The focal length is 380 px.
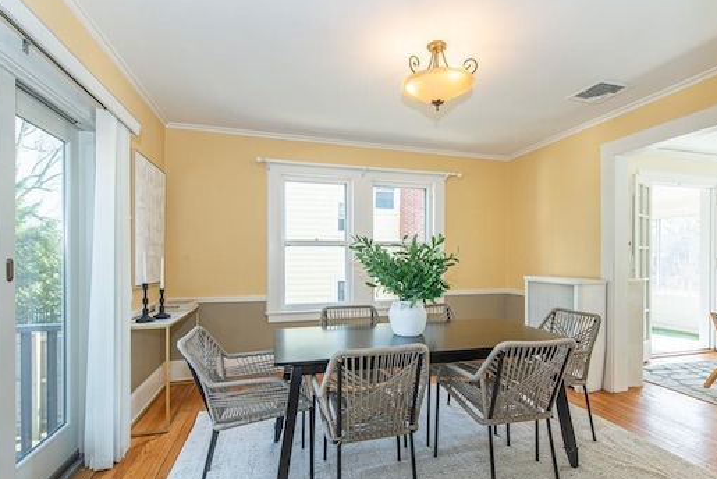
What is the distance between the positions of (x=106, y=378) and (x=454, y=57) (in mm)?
2909

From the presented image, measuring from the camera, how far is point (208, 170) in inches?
157

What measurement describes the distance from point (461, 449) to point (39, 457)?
236cm

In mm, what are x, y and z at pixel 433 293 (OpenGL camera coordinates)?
(466, -330, -2310)

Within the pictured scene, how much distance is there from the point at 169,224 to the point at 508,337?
327 cm

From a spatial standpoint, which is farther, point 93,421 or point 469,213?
point 469,213

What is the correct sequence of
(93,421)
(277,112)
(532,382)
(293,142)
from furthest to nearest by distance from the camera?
1. (293,142)
2. (277,112)
3. (93,421)
4. (532,382)

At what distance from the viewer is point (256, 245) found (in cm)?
408

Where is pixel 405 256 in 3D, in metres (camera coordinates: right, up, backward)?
(0.30, -0.11, -2.36)

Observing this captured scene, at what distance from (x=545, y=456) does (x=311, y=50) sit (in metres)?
2.94

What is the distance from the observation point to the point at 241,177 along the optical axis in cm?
406

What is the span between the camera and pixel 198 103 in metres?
3.42

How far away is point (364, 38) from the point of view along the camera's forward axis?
2351mm

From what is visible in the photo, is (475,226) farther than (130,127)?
Yes

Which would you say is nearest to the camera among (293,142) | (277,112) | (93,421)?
(93,421)

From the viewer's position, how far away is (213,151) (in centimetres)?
402

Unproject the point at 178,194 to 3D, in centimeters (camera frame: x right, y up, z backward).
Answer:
(-175, 43, -391)

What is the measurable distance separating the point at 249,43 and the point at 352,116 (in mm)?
1313

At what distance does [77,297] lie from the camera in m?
2.43

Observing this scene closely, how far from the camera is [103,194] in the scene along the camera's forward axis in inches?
93.6

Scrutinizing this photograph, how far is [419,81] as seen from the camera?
216 centimetres

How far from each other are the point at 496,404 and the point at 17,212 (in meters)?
2.47

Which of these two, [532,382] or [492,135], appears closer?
[532,382]
